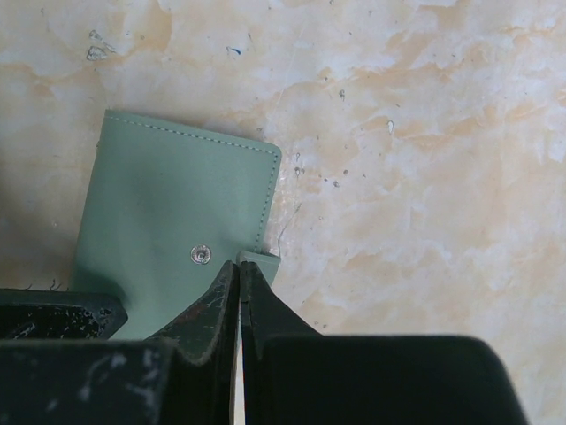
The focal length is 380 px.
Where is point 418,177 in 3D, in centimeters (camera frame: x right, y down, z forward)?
(7.0, -1.8, 20.5)

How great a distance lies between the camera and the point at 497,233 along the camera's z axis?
0.741 ft

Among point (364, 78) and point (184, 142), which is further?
point (364, 78)

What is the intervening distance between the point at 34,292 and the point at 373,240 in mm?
157

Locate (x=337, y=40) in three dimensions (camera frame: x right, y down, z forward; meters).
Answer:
(0.025, -0.080, 0.179)

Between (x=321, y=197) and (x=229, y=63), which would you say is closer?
(x=229, y=63)

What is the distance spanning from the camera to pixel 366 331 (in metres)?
0.21

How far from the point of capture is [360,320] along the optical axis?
213 millimetres

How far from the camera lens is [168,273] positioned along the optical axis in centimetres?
16.7

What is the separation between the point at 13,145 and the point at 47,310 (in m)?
0.07

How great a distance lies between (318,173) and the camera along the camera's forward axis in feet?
0.62

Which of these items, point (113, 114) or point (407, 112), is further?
point (407, 112)

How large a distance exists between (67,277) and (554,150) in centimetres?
26.4

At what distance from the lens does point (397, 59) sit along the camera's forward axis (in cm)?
18.9

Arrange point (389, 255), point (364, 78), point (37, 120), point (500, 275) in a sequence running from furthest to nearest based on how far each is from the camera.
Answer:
point (500, 275) > point (389, 255) > point (364, 78) > point (37, 120)

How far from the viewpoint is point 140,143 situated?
160 mm

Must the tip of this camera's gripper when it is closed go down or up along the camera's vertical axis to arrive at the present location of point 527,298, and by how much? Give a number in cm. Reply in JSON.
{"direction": "down", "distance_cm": 3.1}

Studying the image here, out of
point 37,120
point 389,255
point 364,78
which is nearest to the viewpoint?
point 37,120

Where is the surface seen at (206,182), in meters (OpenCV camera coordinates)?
(-0.034, -0.013, 0.166)

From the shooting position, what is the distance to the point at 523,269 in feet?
0.78

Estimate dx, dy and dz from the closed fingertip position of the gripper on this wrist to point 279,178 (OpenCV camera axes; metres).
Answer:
(0.014, -0.038, 0.036)

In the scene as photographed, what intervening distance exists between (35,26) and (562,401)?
1.213 ft

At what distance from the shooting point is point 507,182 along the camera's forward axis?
0.22m

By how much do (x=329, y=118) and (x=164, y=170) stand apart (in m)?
0.08

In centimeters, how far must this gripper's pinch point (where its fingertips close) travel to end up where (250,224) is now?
3.0

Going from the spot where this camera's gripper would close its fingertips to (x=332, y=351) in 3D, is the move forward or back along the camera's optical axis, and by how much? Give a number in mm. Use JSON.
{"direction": "back", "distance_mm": 115}

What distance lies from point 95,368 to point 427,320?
223mm
